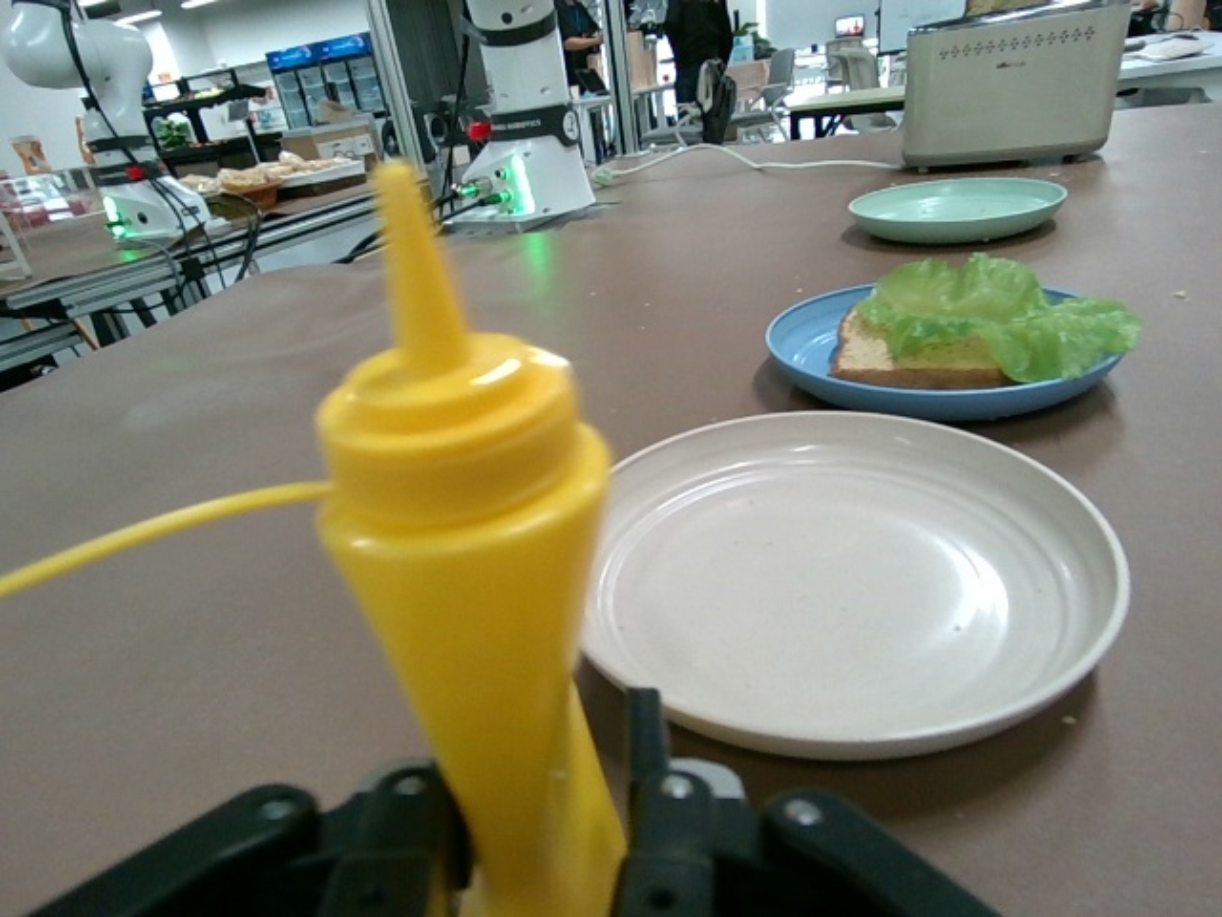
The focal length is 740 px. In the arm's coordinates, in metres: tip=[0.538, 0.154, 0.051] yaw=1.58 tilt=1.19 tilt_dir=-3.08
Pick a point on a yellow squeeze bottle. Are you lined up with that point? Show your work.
Yellow squeeze bottle: at (468, 537)
Spot straight below the gripper: (607, 884)
Error right in the image ≈ 0.007 m (measured parallel to the ground, though from here the point appears left of the landing spot)
Error up in the image ≈ -0.048 m (measured parallel to the ground, though from here the point appears above the landing spot)
Image right, in the arm's axes = (cos(yaw), sin(yaw)) = (cos(1.58), sin(1.58)) = (-0.009, 1.000)
Image up, in the arm's axes = (-sin(yaw), cos(yaw)) = (-1.000, -0.009)
Move = error right · image right + error up · image up = 0.007 · (-0.009, 1.000) + (-0.048) · (-1.000, -0.009) = (0.048, 0.007) m
Goal = tip + move = (0.538, 0.154) + (0.048, 0.007) = (0.586, 0.161) m
Length of the move = √(0.048² + 0.007²) = 0.049 m
Lined up (within 0.02 m)? 0.049 ≥ 0.02, so no
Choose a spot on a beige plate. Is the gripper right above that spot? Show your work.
Beige plate: at (860, 575)
Spot straight below the gripper: (607, 884)
Error right in the image ≈ 0.098 m
Error up in the image ≈ 0.106 m
Image right, in the arm's axes = (cos(yaw), sin(yaw)) = (cos(1.58), sin(1.58)) = (-0.009, 1.000)
Image up, in the arm's axes = (-sin(yaw), cos(yaw)) = (-1.000, -0.009)
Move = error right · image right + error up · image up = 0.098 · (-0.009, 1.000) + 0.106 · (-1.000, -0.009) = (-0.107, 0.097) m
Goal = tip + move = (0.538, 0.154) + (-0.107, 0.097) = (0.431, 0.251) m
Length of the move = √((-0.107)² + 0.097²) = 0.144 m
Lined up (within 0.02 m)? 0.144 ≥ 0.02, so no
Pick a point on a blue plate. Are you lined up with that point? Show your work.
Blue plate: at (812, 344)
Spot straight below the gripper: (607, 884)
Error right in the image ≈ 0.137 m
Error up in the image ≈ 0.338 m
Image right, in the arm's axes = (cos(yaw), sin(yaw)) = (cos(1.58), sin(1.58)) = (-0.009, 1.000)
Image up, in the arm's axes = (-sin(yaw), cos(yaw)) = (-1.000, -0.009)
Move = error right · image right + error up · image up = 0.137 · (-0.009, 1.000) + 0.338 · (-1.000, -0.009) = (-0.339, 0.134) m
Goal = tip + move = (0.538, 0.154) + (-0.339, 0.134) = (0.199, 0.288) m
Length of the move = √((-0.339)² + 0.134²) = 0.365 m
Lined up (within 0.02 m)? 0.365 ≥ 0.02, so no
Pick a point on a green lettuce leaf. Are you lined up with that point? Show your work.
Green lettuce leaf: at (993, 312)
Spot straight below the gripper: (607, 884)
Error right in the image ≈ 0.228 m
Error up in the image ≈ 0.285 m
Image right, in the arm's axes = (cos(yaw), sin(yaw)) = (cos(1.58), sin(1.58)) = (-0.009, 1.000)
Image up, in the arm's axes = (-sin(yaw), cos(yaw)) = (-1.000, -0.009)
Move = error right · image right + error up · image up = 0.228 · (-0.009, 1.000) + 0.285 · (-1.000, -0.009) = (-0.287, 0.225) m
Goal = tip + move = (0.538, 0.154) + (-0.287, 0.225) = (0.251, 0.379) m
Length of the move = √((-0.287)² + 0.225²) = 0.365 m
Lined up (within 0.02 m)? 0.365 ≥ 0.02, so no
